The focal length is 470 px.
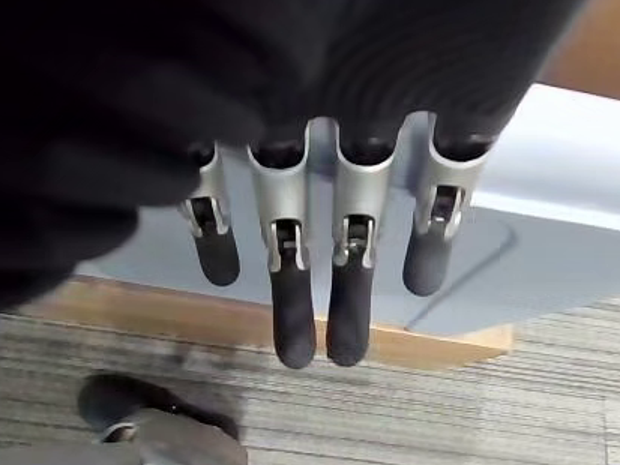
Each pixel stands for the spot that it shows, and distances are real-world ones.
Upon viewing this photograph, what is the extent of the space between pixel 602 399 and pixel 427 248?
2.270 ft

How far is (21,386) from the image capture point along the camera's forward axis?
1.616 ft

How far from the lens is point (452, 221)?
118 mm

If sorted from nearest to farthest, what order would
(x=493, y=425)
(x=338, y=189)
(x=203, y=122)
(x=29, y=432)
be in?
(x=203, y=122), (x=338, y=189), (x=29, y=432), (x=493, y=425)

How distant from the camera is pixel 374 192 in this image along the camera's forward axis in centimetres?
11.1

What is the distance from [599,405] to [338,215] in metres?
0.706

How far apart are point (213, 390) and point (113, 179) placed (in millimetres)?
531

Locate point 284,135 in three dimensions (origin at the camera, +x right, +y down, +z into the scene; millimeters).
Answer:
(-5, -18, 95)

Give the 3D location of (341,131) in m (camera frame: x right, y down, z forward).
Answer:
(0.006, -0.019, 0.096)

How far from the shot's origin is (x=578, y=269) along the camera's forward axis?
8.33 inches

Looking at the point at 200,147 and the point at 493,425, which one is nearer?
the point at 200,147

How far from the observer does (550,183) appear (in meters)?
0.133

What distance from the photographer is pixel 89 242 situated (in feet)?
0.235

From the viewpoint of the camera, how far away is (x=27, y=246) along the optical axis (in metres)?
0.064

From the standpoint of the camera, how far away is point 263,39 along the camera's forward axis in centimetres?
6.4

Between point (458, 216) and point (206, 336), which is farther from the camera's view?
point (206, 336)

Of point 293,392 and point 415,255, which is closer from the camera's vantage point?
point 415,255

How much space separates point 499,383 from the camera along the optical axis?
2.087 ft

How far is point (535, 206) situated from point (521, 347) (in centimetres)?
59.5

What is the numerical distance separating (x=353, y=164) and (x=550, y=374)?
0.672 m

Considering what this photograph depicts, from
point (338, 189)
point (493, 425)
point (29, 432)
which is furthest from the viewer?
point (493, 425)

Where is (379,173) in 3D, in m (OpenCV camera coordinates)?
(0.015, -0.012, 0.106)

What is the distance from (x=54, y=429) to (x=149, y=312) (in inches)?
6.55
